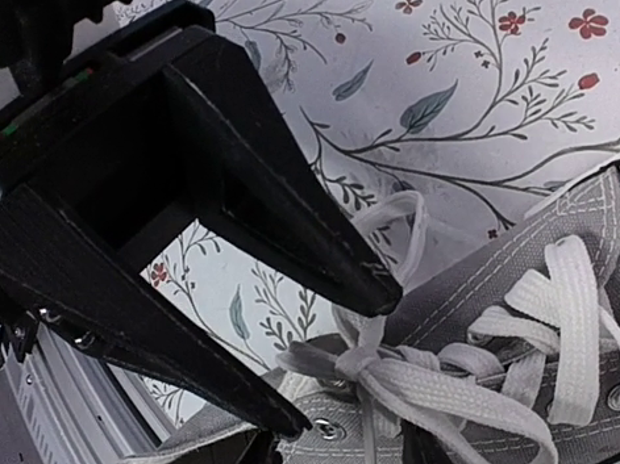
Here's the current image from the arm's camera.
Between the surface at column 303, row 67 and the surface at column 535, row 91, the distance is 12.8 cm.
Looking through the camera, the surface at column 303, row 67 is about 23.8 cm away.
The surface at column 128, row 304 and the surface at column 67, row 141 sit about 4.0 cm from each other.
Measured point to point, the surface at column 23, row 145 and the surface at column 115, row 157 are 2.4 cm apart.
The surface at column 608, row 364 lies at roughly 8.8 cm from the camera.
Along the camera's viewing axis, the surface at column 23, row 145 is 8.8 cm out.
